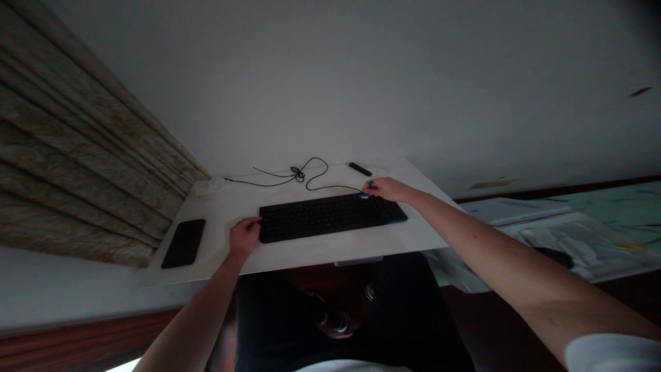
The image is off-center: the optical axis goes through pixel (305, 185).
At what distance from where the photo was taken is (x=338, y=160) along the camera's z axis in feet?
2.149

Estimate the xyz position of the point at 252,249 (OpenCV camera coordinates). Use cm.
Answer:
(-13.0, 20.8, 39.2)

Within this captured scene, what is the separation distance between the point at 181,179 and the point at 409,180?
807 millimetres

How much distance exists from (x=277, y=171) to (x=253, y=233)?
1.080 feet

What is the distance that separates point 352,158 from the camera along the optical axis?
65.9 centimetres

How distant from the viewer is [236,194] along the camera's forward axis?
563mm

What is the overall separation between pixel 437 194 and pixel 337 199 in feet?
1.062

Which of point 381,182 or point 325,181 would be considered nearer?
point 381,182

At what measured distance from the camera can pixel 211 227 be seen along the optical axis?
1.578ft

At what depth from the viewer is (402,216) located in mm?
458

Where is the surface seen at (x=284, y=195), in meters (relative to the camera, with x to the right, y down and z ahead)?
(-0.073, 0.048, 0.551)

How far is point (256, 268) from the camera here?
0.377m

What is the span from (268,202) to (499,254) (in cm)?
50.2

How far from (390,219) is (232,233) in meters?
0.429

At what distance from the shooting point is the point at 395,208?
474mm

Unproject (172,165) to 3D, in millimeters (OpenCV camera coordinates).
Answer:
(-425, -83, 513)

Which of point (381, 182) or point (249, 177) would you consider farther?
point (249, 177)

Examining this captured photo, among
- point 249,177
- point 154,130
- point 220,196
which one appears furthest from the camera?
point 249,177

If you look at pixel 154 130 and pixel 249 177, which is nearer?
pixel 154 130

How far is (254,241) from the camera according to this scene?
1.297 feet

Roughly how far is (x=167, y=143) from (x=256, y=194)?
327 mm

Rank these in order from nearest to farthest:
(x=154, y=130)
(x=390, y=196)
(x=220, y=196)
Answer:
(x=390, y=196)
(x=154, y=130)
(x=220, y=196)

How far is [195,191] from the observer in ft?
1.924
